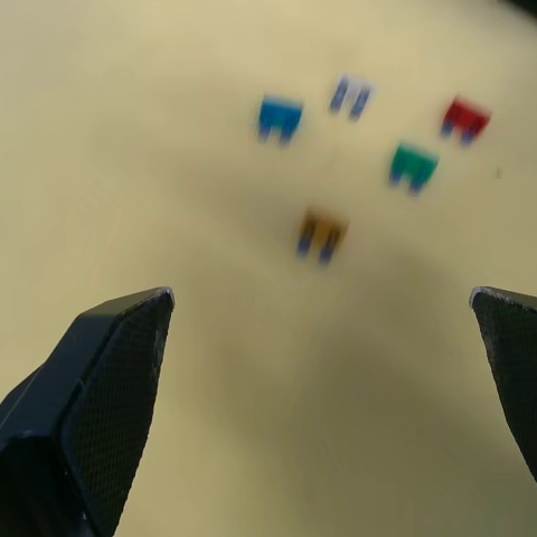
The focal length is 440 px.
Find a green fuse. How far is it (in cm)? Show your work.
Pixel: (412, 162)
Edges: (393, 160), (429, 177)
Size in the image = √((429 - 393)² + (177 - 160)²) = 40 px
Physical size ≈ 1.7 cm
Distance from the camera = focal length × physical size / size in the image = 440 × 1.7 / 40 = 18.7 cm
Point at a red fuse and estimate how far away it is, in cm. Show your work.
Pixel: (462, 116)
Edges: (445, 114), (482, 132)
Size in the image = √((482 - 445)² + (132 - 114)²) = 41 px
Physical size ≈ 1.8 cm
Distance from the camera = focal length × physical size / size in the image = 440 × 1.8 / 41 = 19.3 cm
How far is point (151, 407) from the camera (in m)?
0.09
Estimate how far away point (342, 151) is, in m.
0.20
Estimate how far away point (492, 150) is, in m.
0.20
